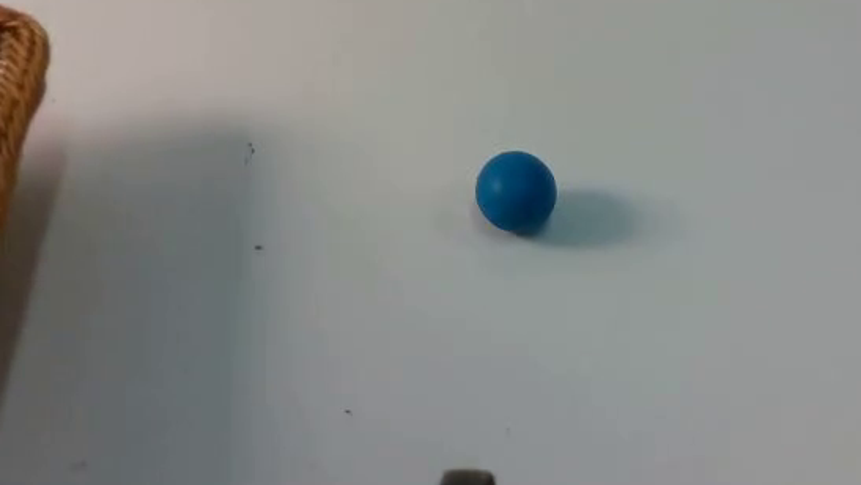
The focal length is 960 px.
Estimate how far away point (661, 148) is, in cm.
56.7
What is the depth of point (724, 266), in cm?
50.6
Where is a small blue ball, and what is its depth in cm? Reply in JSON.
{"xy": [515, 189], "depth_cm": 49.6}
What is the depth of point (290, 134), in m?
0.583
